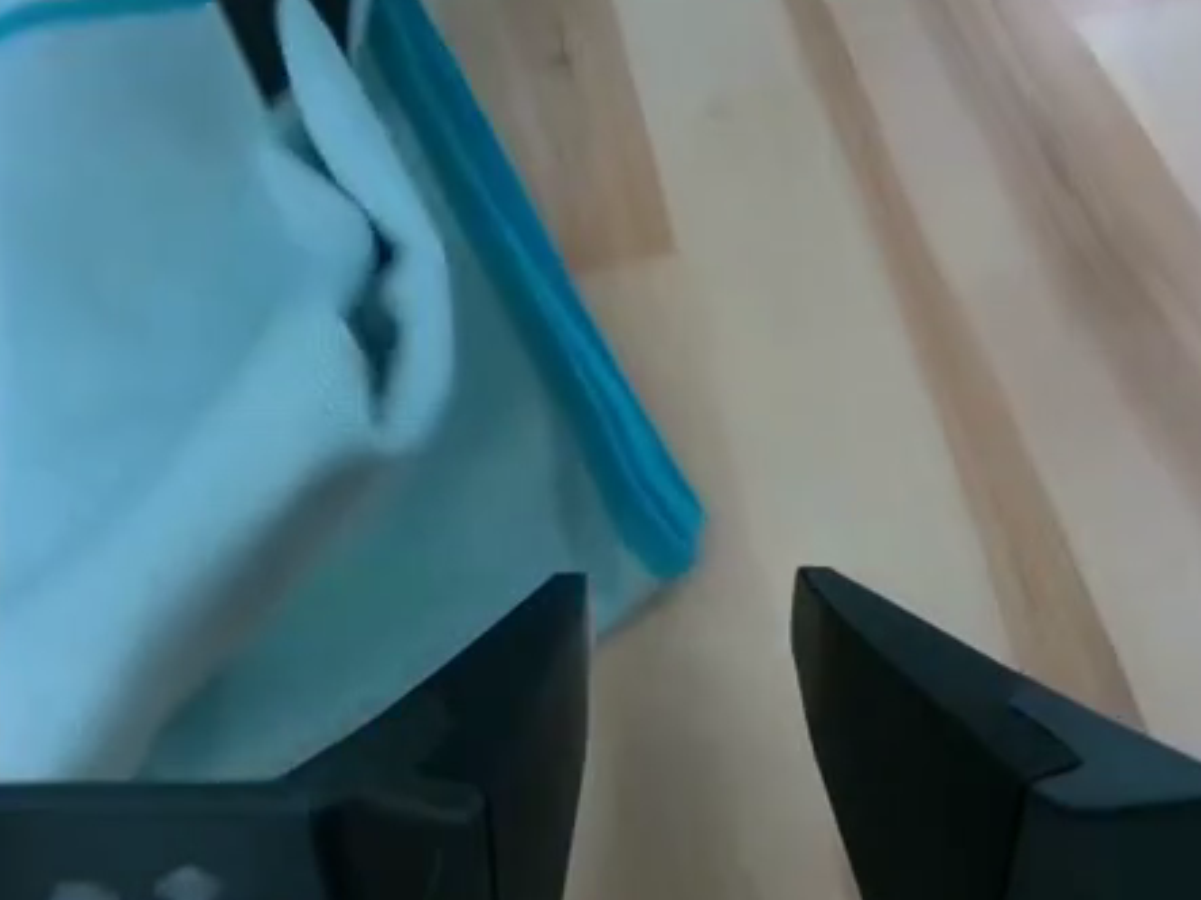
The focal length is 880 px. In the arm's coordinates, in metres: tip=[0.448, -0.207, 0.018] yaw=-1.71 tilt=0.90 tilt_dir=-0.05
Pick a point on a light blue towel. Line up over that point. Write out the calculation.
Light blue towel: pixel (299, 483)
Going straight down, the gripper lands at: (690, 655)
Error right in the picture ≈ -0.049 m
Error up in the picture ≈ 0.015 m
Picture right, in the arm's axes = (cos(yaw), sin(yaw)) = (cos(-1.71), sin(-1.71)) = (-0.139, -0.990)
Picture up, in the arm's axes = (-sin(yaw), cos(yaw)) = (0.990, -0.139)
Move = error right · picture right + error up · picture up = -0.049 · (-0.139, -0.990) + 0.015 · (0.990, -0.139) = (0.022, 0.046) m
Target = tip + move = (0.448, -0.207) + (0.022, 0.046) = (0.470, -0.161) m
Length of the move = √(0.022² + 0.046²) = 0.051 m
Lined up before moving (within 0.02 m)? 0.051 ≥ 0.02, so no
